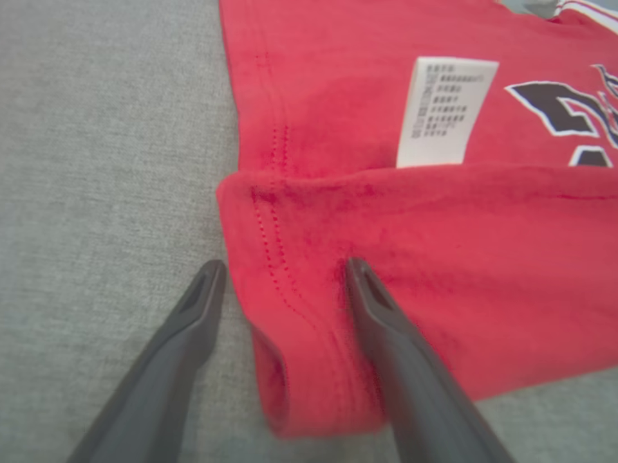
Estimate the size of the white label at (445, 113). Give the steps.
Real size ~ 3.3 cm
Edges: (436, 164), (457, 58)
Apparent size = sqrt((457 - 436)**2 + (164 - 58)**2) = 108 px
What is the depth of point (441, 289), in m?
0.10
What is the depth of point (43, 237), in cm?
9.3
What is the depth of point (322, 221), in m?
0.10
